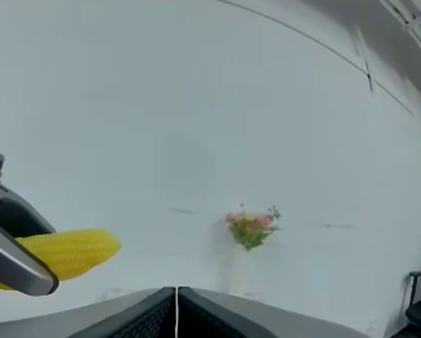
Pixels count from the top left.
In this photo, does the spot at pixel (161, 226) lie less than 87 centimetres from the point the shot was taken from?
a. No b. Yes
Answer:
b
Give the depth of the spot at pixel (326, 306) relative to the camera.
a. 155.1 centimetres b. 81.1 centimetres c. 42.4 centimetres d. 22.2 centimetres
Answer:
b
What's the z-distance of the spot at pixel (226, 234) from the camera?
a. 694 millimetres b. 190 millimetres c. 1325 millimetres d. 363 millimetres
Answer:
a
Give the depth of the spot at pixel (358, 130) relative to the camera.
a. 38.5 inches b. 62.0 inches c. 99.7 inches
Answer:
a
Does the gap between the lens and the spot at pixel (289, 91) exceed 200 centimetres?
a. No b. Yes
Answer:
a
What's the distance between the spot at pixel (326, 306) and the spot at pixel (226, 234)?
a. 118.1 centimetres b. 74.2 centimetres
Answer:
b
